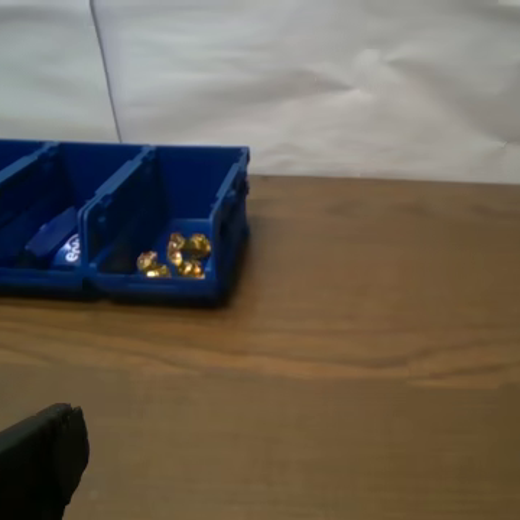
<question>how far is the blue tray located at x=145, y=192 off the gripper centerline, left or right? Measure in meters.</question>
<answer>left by 0.167</answer>
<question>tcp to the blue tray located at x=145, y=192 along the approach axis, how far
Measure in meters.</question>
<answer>0.301</answer>
